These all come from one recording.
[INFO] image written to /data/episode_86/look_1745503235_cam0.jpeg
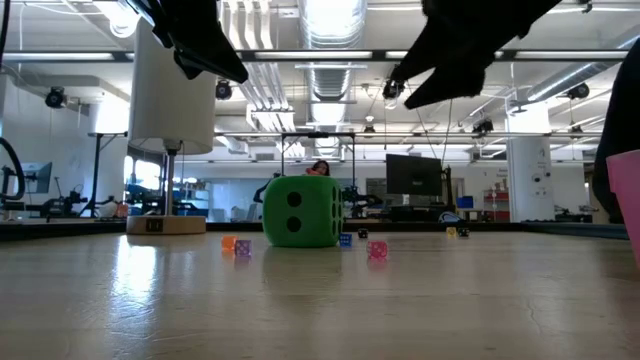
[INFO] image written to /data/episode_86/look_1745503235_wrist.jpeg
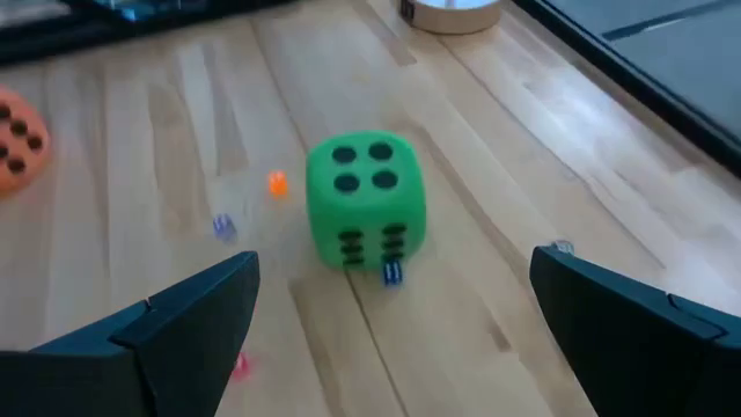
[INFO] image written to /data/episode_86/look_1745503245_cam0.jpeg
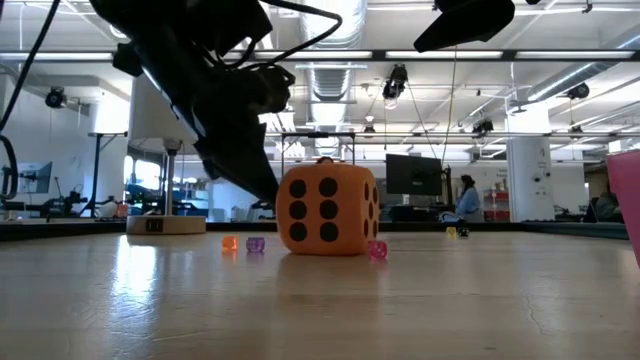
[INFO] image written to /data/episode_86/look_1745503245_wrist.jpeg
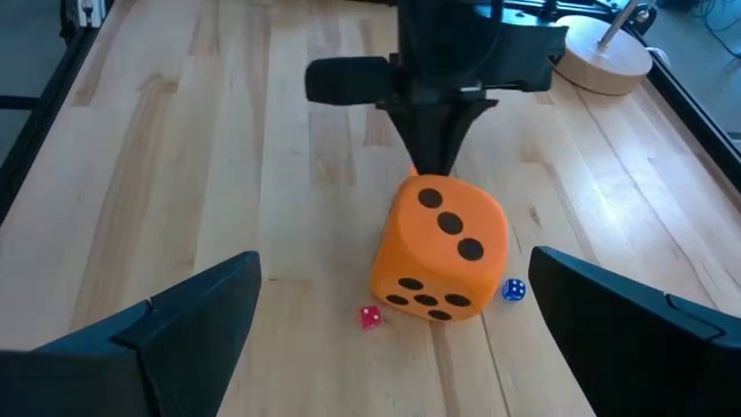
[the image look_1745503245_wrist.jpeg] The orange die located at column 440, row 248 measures 8 cm across.
